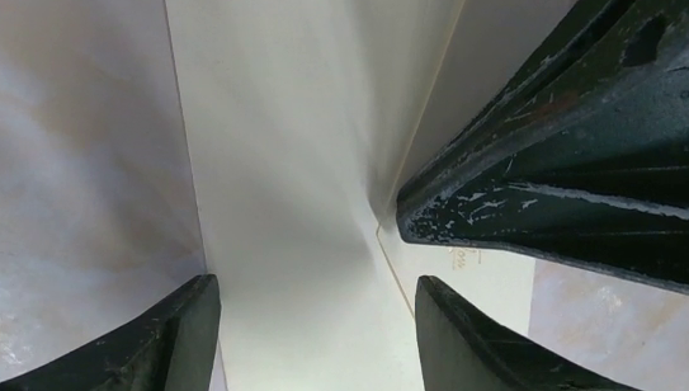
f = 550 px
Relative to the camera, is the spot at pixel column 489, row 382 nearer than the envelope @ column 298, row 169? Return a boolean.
True
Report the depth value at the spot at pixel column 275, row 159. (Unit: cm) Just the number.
14
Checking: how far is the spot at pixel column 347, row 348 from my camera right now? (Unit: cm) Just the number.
17
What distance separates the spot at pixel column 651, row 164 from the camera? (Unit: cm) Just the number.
12
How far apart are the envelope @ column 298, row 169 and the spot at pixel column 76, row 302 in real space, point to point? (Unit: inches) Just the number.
3
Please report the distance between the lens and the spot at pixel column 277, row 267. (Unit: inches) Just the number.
6
